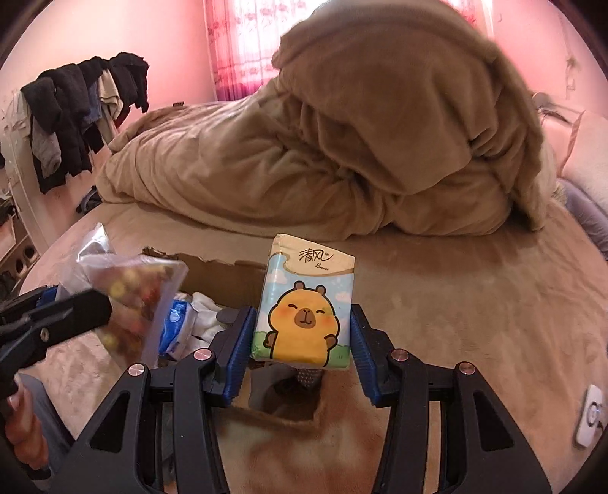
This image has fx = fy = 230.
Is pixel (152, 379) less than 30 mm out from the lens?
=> No.
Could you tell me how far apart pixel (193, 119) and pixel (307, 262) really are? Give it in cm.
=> 69.3 cm.
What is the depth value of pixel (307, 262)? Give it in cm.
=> 11.8 cm.
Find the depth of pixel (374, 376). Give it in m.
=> 0.068 m.
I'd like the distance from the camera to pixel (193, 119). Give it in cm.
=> 57.9 cm.
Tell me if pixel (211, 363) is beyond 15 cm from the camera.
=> No.
